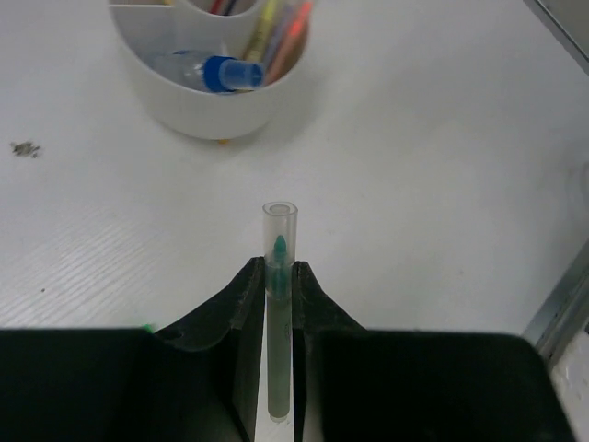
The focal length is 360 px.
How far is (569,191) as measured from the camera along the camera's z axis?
17.30 inches

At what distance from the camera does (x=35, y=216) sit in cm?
28.5

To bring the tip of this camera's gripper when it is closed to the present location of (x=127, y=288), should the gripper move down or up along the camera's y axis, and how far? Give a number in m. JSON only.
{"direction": "down", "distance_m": 0.033}

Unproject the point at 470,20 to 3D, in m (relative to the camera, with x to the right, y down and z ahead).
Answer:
(0.235, -0.269, 0.464)

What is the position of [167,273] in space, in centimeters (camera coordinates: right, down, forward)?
(-10.3, 4.0, 30.1)

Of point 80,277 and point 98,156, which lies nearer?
point 80,277

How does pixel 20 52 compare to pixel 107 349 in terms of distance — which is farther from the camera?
pixel 20 52

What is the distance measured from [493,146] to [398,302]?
23.0 centimetres

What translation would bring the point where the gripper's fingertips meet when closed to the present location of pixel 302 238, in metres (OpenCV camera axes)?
(0.016, -0.005, 0.189)

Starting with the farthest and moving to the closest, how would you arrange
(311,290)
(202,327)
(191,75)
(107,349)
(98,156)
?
(98,156), (191,75), (311,290), (202,327), (107,349)

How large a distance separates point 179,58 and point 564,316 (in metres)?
0.465

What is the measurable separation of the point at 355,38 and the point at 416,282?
0.280 meters

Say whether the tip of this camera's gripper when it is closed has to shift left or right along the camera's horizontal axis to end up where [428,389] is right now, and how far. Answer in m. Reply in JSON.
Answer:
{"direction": "right", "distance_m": 0.017}

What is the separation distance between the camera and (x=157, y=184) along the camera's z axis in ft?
1.036

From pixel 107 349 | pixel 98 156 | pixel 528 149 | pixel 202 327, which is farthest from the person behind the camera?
pixel 528 149

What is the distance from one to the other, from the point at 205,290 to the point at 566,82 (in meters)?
0.542

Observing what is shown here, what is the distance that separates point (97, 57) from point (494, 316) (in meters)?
0.466

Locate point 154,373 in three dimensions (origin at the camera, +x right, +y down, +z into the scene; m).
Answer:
(-0.015, 0.016, 0.039)

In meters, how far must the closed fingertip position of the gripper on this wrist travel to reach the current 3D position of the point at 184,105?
0.167

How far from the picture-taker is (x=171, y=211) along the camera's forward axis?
12.35 inches

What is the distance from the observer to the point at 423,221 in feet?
1.235

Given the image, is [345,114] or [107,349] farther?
[345,114]

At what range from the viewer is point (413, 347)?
33 mm

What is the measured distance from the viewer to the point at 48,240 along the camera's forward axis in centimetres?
28.4

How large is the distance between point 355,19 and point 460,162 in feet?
0.672

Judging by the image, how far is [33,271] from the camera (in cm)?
27.7

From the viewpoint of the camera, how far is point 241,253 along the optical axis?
0.321m
